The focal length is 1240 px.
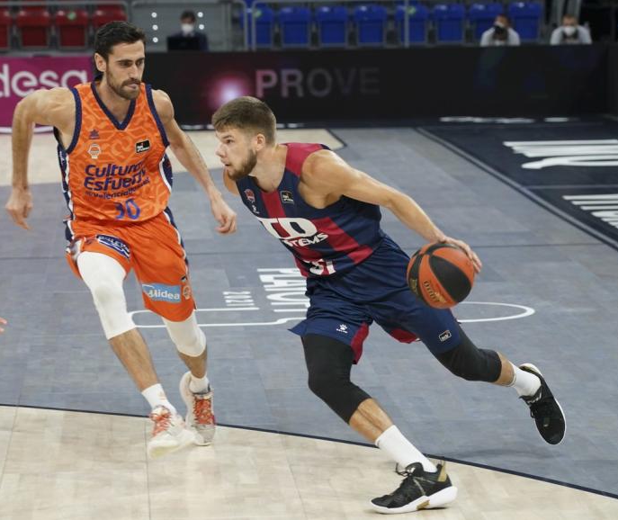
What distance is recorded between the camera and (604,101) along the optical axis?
63.2 ft

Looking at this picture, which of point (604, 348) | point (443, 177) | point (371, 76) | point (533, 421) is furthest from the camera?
point (371, 76)

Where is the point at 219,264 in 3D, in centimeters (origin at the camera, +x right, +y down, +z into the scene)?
(-74, 3, 1023)

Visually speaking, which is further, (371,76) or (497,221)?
(371,76)

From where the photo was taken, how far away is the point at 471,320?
8414 millimetres

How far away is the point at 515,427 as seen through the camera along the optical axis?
6270 mm

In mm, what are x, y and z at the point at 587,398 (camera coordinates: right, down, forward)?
(1512, 748, 6727)

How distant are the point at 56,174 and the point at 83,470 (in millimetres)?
9657

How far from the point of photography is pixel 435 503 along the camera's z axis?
5.14m

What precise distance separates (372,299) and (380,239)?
297mm

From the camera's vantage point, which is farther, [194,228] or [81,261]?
[194,228]

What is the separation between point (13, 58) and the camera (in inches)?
723

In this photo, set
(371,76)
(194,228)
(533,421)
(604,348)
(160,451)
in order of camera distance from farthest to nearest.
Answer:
(371,76), (194,228), (604,348), (533,421), (160,451)

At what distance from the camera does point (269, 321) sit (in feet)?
27.8

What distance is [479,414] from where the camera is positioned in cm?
648

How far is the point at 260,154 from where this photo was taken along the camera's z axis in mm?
5387

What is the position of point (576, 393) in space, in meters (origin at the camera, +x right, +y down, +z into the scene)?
(1.47, 0.73, 6.81)

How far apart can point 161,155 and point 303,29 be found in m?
16.0

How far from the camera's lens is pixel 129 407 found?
21.9 feet

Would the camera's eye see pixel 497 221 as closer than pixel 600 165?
Yes

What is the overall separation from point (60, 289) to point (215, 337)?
6.32ft

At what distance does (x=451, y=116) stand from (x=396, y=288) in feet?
45.7

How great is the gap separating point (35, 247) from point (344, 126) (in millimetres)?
8396
